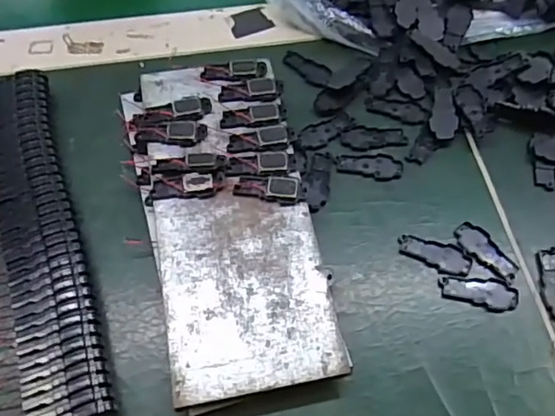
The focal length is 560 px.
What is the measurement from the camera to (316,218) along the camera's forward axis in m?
0.310

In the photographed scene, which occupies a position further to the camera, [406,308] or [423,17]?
[423,17]

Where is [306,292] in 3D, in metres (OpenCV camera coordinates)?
(0.014, 0.041, 0.271)

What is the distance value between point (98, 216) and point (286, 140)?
4.44 inches

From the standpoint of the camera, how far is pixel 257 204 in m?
0.296

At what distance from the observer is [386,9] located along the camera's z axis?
0.374 meters

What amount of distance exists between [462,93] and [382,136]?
0.193ft

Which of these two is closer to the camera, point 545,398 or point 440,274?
point 545,398

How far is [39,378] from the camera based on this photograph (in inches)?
9.97

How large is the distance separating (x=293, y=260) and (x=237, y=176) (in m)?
0.057

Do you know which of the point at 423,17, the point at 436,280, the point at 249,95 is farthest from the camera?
the point at 423,17

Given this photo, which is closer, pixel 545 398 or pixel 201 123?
pixel 545 398

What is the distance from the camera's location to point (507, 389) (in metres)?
0.261

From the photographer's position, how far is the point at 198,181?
11.74 inches

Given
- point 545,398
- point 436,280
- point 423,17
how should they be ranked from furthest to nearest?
1. point 423,17
2. point 436,280
3. point 545,398

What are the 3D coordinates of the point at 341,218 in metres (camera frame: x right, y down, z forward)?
(0.036, 0.006, 0.310)

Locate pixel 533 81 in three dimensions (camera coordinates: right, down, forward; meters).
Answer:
(0.159, -0.079, 0.345)

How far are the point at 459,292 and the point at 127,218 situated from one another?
0.600ft

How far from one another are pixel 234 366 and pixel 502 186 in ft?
0.609

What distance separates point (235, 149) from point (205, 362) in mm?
118

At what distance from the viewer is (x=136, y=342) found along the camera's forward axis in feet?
0.899

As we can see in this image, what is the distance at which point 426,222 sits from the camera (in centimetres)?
30.8

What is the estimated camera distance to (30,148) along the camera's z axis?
0.314m
